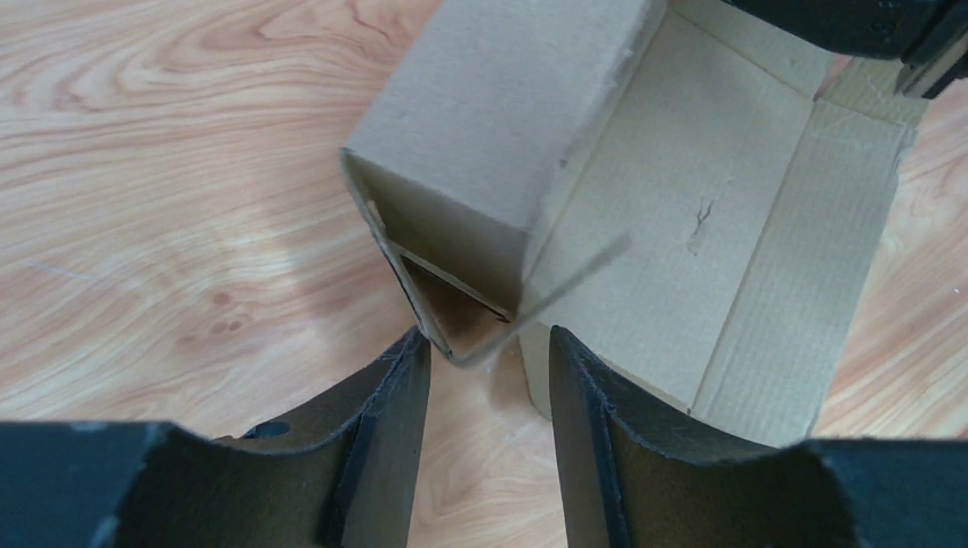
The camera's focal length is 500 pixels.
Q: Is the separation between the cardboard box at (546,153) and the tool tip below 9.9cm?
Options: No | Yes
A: Yes
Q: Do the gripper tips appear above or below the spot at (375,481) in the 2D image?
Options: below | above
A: above
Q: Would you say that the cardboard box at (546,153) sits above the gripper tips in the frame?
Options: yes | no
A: yes
